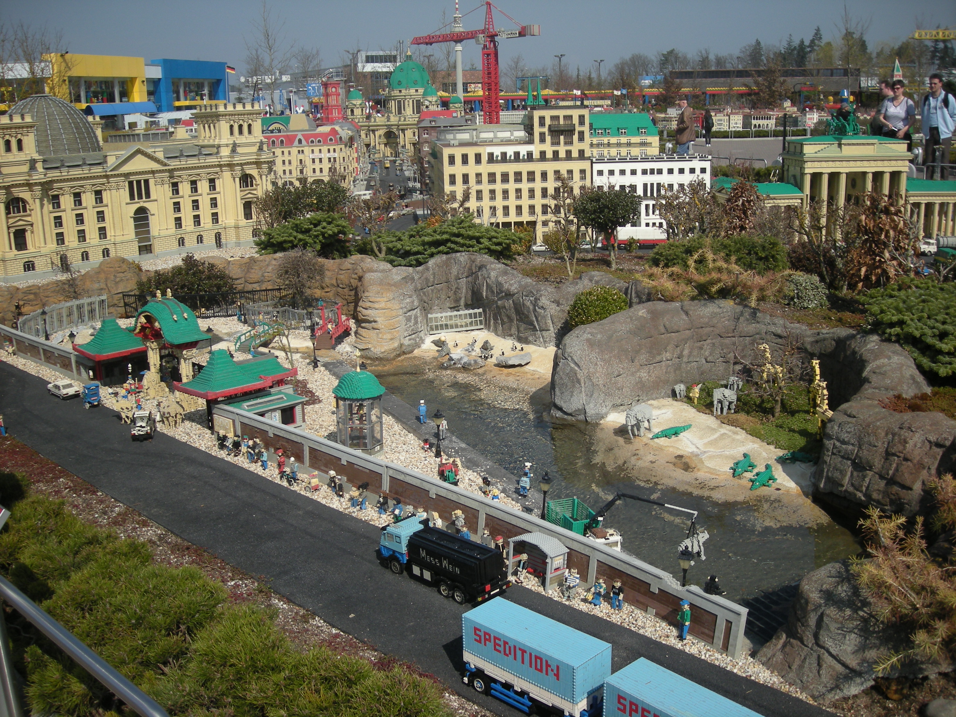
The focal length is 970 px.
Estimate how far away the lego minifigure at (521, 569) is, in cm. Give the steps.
Edges: (524, 552), (519, 581)
Physical size ≈ 8.9 cm
Size in pixels = √((524 − 519)² + (581 − 552)²) = 29 px
Distance = focal length × physical size / size in pixels = 970 × 8.9 / 29 = 297.7 cm
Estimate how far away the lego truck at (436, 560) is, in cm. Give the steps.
Edges: (381, 532), (509, 586)
Physical size ≈ 42.2 cm
Size in pixels = √((509 − 381)² + (586 − 532)²) = 139 px
Distance = focal length × physical size / size in pixels = 970 × 42.2 / 139 = 294.5 cm
